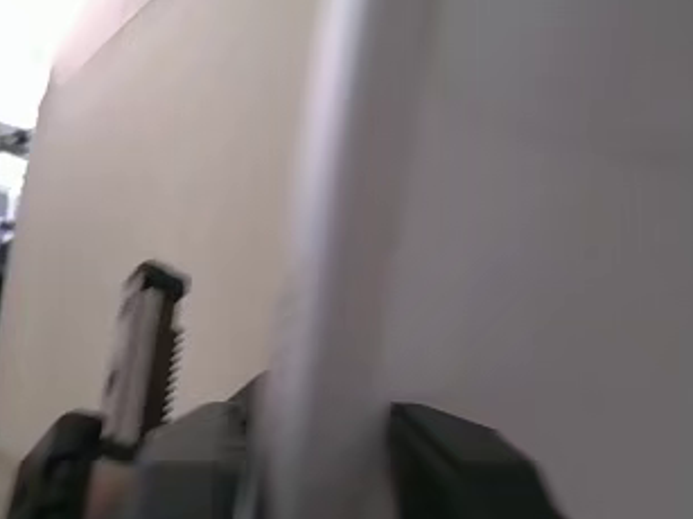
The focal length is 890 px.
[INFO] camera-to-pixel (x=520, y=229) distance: 10.4 cm
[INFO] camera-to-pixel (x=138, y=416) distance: 17.1 cm
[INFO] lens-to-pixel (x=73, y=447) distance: 16.0 cm
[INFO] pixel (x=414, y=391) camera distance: 9.7 cm
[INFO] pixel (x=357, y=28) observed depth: 9.3 cm
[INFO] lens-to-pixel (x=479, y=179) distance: 10.2 cm
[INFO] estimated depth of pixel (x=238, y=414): 9.1 cm
